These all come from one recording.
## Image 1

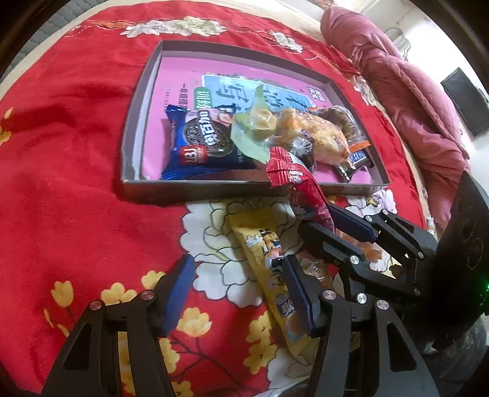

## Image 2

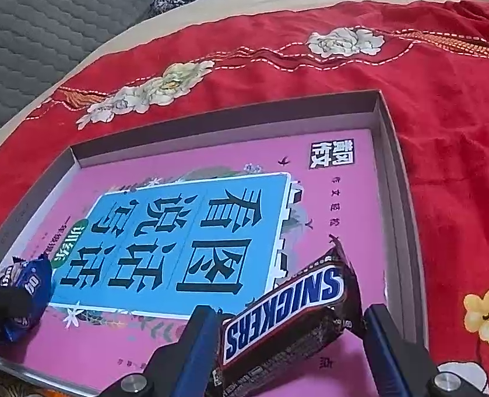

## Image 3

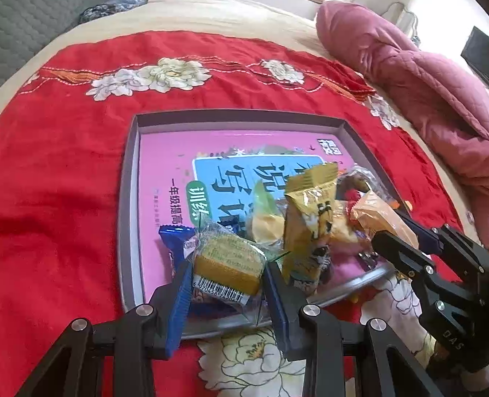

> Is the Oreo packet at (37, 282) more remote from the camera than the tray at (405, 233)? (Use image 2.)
yes
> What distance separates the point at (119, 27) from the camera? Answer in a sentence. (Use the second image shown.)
The camera's distance to the point at (119, 27) comes out to 104.7 centimeters.
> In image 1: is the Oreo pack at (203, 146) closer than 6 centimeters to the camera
no
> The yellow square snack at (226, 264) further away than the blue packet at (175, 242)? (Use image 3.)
no
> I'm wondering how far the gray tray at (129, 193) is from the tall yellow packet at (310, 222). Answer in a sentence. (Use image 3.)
The real-world distance between the tall yellow packet at (310, 222) and the gray tray at (129, 193) is approximately 15.1 centimeters.
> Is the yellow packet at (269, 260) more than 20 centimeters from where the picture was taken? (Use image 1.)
no
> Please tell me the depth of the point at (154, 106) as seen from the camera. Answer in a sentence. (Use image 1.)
The point at (154, 106) sits 15.3 centimeters from the camera.
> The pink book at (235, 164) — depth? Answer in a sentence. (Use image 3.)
Measured from the camera, the pink book at (235, 164) is 24.4 centimeters away.
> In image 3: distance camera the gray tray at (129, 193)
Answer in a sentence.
The depth at the gray tray at (129, 193) is 17.9 centimeters.
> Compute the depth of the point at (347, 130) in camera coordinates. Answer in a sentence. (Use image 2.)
From the lens, the point at (347, 130) is about 26.2 centimeters away.
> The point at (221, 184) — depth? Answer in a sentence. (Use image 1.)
The distance between the lens and the point at (221, 184) is 12.1 centimeters.
